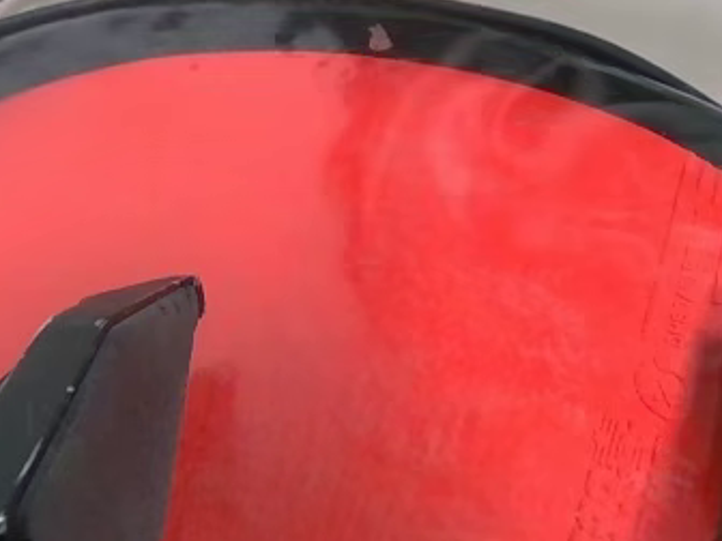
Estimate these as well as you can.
the surface at (114, 71) or the surface at (632, 514) farther away = The surface at (114, 71)
larger camera distance the surface at (538, 119) or the surface at (198, 477) = The surface at (538, 119)
range the surface at (162, 372) to the surface at (632, 514) = 5.7 cm
measured depth of the surface at (162, 458) = 9.0 cm
point-to-point distance the surface at (463, 505)–the surface at (538, 119) = 6.2 cm
the surface at (463, 505) distance from viewpoint = 9.8 cm
range to the surface at (162, 372) = 9.2 cm
